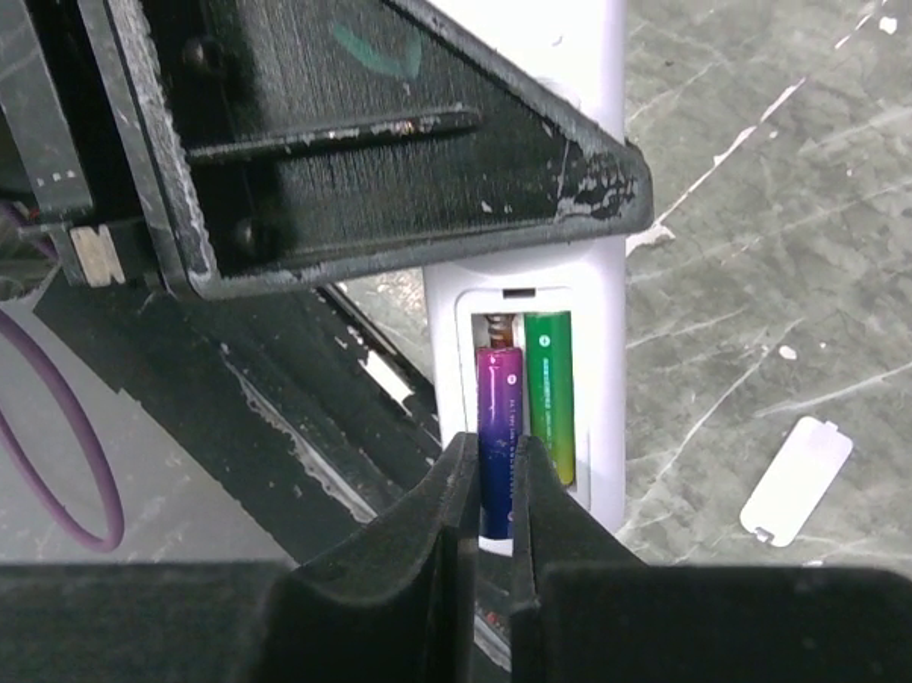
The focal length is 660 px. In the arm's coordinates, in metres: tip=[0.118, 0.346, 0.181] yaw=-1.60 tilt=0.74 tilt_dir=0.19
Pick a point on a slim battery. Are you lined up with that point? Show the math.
Slim battery: at (550, 356)
Where the gripper would land if lowered vertically: (582, 345)
Error right in the image ≈ 0.012 m, ignoring height (the point only appears left of the landing spot because of the viewpoint)
Error up in the image ≈ 0.020 m
Image right, in the arm's axes = (cos(yaw), sin(yaw)) = (cos(-1.60), sin(-1.60)) = (-0.029, -1.000)
Image up, in the arm's axes = (-sin(yaw), cos(yaw)) = (1.000, -0.029)
Move = error right × image right + error up × image up = 0.012 × (-0.029, -1.000) + 0.020 × (1.000, -0.029) = (0.020, -0.013) m
Target = tip + move = (0.118, 0.346) + (0.020, -0.013) = (0.138, 0.333) m
Distance to move = √(0.020² + (-0.013)²) = 0.024 m
Lined up (within 0.02 m)? 0.024 ≥ 0.02, so no
